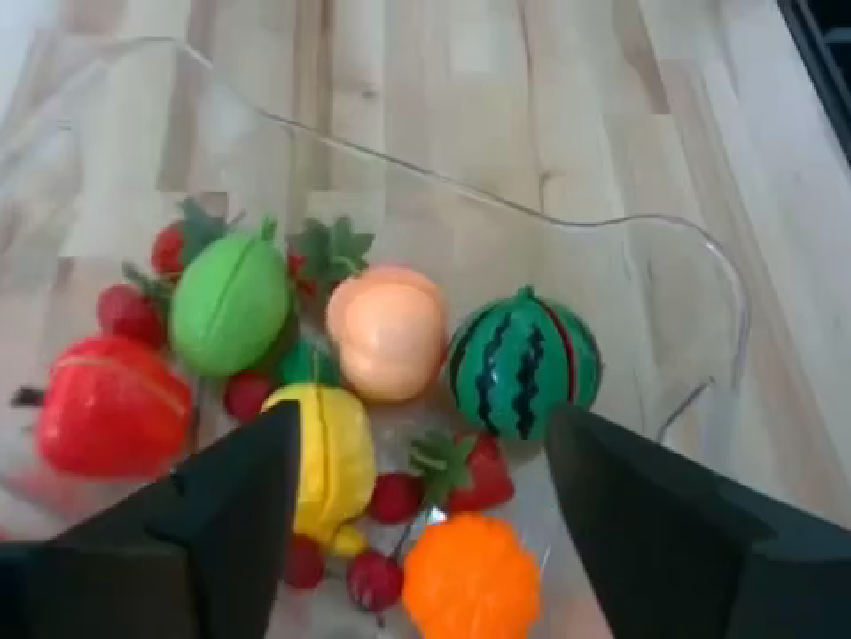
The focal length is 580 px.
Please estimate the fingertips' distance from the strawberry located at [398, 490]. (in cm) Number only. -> 13.5
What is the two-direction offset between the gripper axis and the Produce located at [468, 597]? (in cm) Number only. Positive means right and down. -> +2.3, +10.4
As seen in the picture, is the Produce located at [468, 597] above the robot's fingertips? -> no
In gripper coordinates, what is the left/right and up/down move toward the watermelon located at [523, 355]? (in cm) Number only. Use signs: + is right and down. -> +4.7, +3.1
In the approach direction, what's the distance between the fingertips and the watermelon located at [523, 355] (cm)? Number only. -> 10.7
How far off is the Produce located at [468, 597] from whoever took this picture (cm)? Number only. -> 20.2
